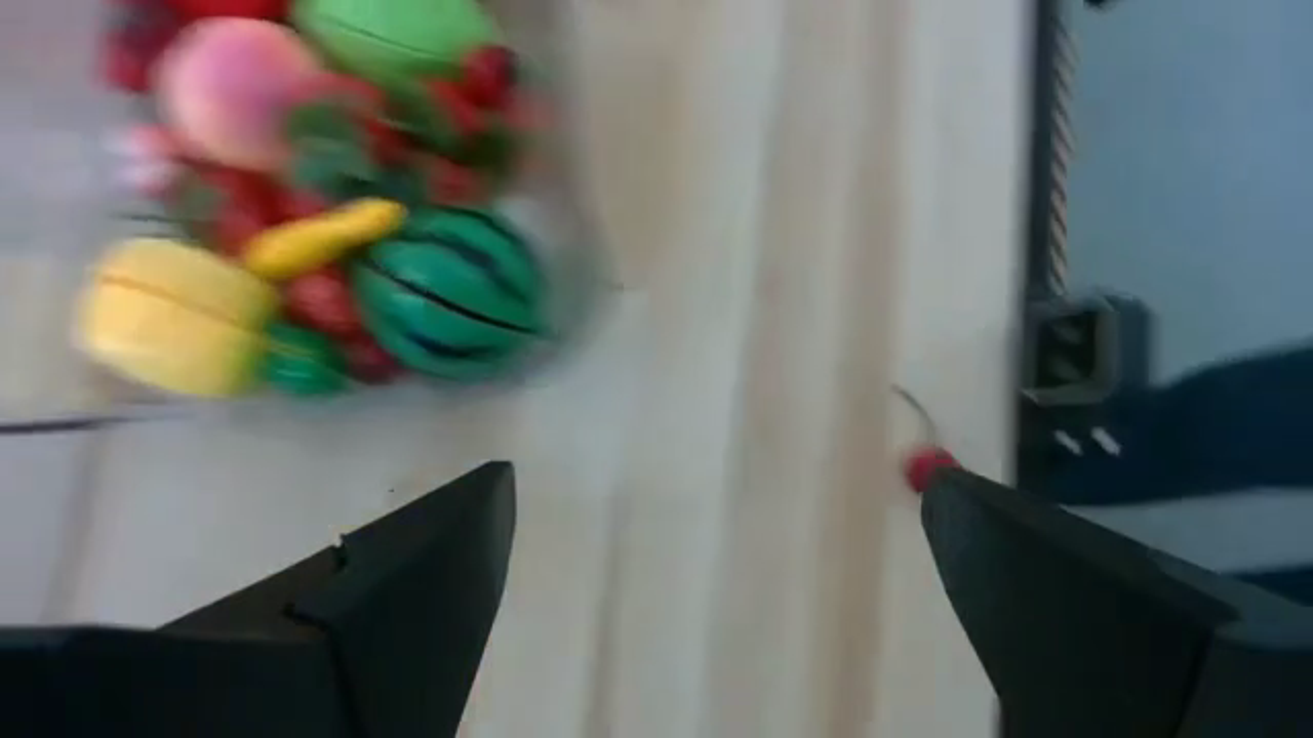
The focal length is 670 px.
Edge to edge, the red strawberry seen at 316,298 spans 2 cm.
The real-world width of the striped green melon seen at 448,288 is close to 6 cm.
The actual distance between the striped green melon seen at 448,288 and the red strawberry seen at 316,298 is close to 5 cm.
